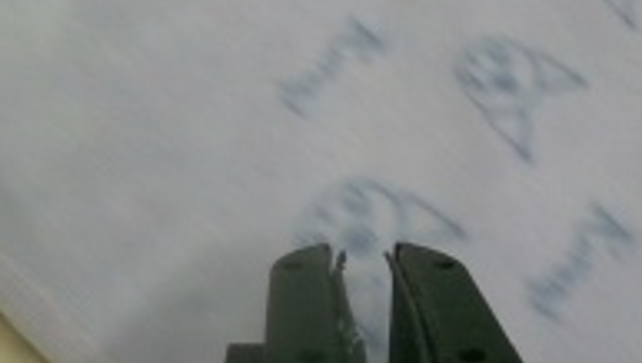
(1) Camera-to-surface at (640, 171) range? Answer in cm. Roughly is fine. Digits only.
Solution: 17
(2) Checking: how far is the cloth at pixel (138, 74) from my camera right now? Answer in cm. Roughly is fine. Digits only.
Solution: 13
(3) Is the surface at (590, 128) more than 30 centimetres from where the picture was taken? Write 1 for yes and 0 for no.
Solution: 0
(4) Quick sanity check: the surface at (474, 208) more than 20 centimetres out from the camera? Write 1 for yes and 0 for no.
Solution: 0
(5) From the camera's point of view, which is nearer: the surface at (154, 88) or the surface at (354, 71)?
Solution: surface at (154, 88)
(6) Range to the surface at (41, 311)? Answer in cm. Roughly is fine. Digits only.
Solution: 10
